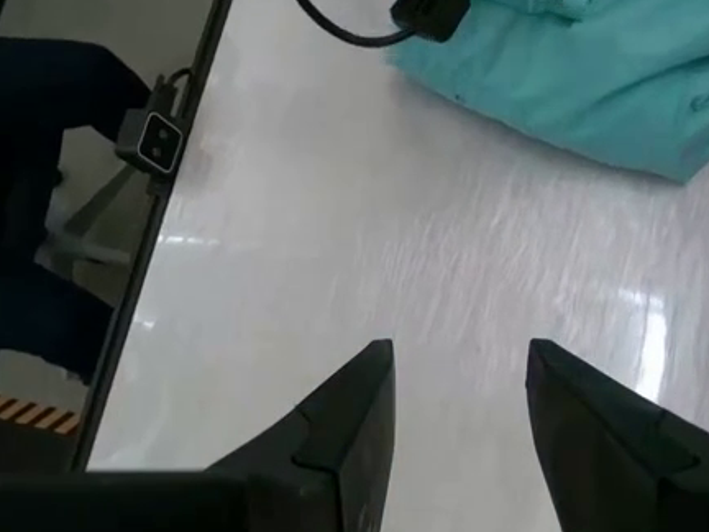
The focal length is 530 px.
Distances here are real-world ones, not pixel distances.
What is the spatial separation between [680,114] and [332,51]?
325 mm

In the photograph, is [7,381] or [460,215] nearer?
[460,215]

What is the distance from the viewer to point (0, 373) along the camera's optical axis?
4.533 ft

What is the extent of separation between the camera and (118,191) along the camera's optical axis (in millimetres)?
1670

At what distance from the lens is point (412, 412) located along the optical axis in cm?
41.6

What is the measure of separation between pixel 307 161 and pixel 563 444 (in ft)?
1.472

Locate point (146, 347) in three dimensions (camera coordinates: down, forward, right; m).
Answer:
(0.074, 0.503, -0.187)

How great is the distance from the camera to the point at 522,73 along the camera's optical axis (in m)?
0.384

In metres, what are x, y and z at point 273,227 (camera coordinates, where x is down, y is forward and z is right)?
(-0.035, 0.497, -0.072)

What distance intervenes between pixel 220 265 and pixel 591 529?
46.0cm

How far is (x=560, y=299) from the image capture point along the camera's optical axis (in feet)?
1.322

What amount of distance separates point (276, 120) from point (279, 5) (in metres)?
0.134

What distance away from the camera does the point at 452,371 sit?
1.360 feet

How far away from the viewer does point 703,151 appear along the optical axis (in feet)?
1.179

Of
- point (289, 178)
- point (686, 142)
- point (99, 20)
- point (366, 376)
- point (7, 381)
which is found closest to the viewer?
point (366, 376)

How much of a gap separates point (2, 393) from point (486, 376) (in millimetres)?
1359

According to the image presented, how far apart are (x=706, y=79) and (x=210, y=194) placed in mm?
422

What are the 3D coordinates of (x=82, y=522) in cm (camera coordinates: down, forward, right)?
(1.7, 3.7, -1.8)

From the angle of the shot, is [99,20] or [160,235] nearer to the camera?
[160,235]

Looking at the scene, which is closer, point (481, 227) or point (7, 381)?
point (481, 227)

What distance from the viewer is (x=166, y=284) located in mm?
515

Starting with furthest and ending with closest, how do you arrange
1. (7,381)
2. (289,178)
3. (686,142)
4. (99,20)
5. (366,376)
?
(99,20), (7,381), (289,178), (686,142), (366,376)

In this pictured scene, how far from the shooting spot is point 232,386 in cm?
46.8
